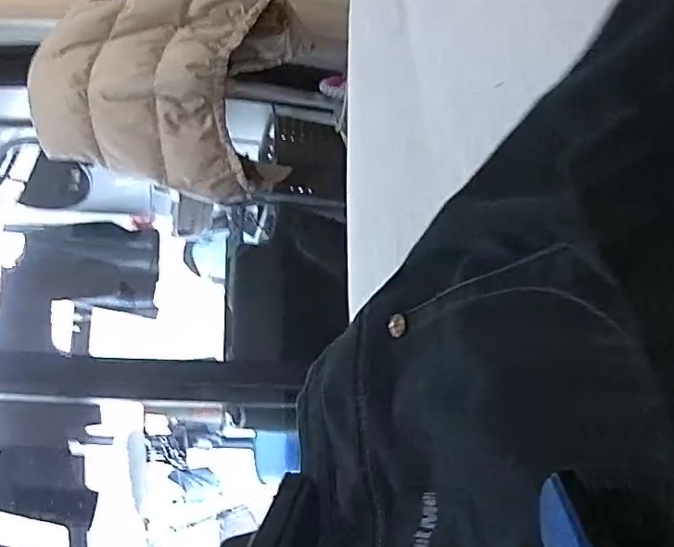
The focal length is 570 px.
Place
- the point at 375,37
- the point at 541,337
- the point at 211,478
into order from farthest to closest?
the point at 211,478, the point at 375,37, the point at 541,337

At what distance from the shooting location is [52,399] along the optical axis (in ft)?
4.465

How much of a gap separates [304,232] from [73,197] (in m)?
1.215

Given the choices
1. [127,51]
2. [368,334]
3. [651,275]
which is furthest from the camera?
[127,51]

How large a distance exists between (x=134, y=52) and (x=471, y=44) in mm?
1138

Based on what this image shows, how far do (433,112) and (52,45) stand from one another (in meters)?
1.246

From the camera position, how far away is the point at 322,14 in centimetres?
148.1

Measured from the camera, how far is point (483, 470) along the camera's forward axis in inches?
7.02

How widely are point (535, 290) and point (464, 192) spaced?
62 mm

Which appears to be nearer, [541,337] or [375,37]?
[541,337]

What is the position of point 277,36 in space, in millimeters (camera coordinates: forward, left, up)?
(1288, 158, 574)

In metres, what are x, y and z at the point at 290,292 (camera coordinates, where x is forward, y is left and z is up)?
(1.631, 0.134, -0.054)

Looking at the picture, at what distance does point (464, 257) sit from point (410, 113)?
0.153 m

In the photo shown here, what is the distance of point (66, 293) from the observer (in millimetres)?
2476

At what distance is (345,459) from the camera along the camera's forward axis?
26.9 centimetres

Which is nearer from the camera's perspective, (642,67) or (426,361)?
(642,67)

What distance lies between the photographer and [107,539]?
7.413ft

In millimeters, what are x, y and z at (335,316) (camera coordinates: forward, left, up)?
(1655, 6, -126)

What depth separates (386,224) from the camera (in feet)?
1.157

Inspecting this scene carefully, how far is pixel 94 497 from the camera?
2.249 meters

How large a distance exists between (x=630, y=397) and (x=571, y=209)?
56 mm

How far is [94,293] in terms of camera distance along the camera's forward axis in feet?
8.295
